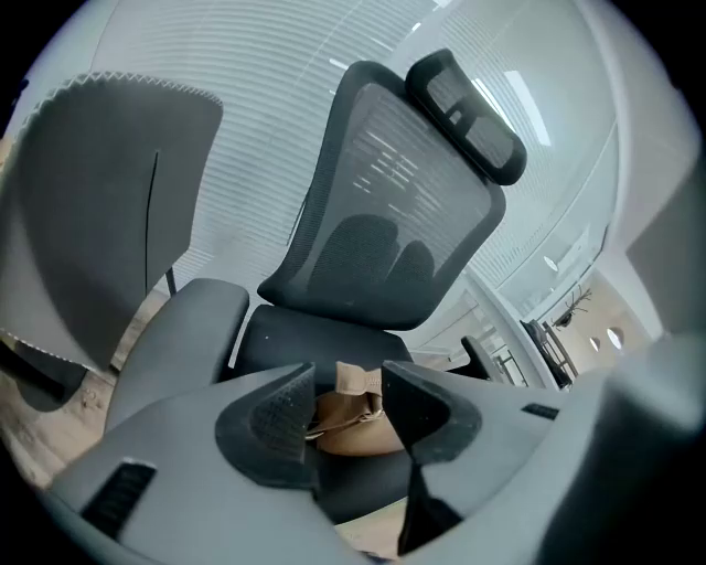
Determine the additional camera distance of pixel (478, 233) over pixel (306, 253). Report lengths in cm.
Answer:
approx. 8.7 cm
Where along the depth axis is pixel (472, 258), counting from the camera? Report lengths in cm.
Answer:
approx. 64.1 cm
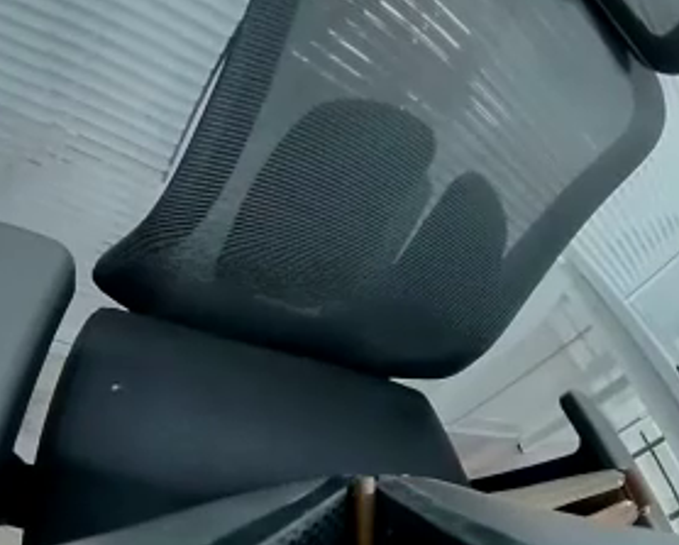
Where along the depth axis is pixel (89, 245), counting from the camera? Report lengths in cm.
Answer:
approx. 53.4 cm
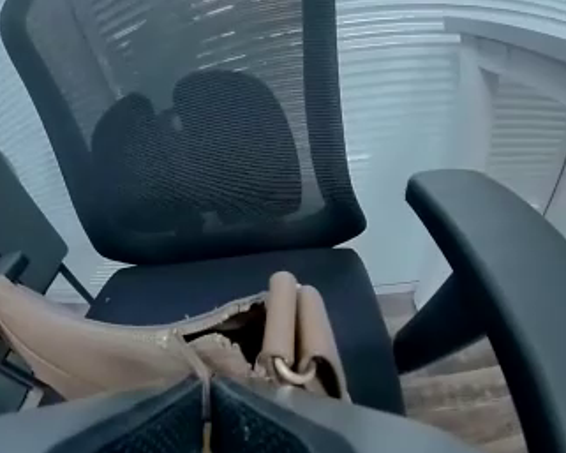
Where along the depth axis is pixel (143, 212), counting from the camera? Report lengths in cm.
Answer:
approx. 39.3 cm
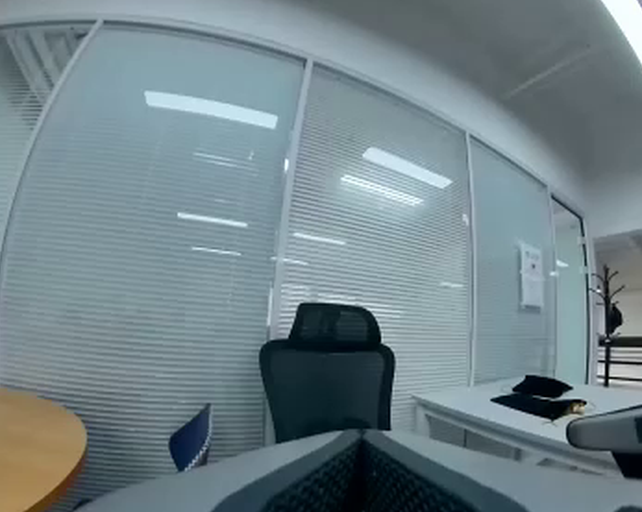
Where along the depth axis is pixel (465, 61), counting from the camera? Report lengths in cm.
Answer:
approx. 202.5 cm
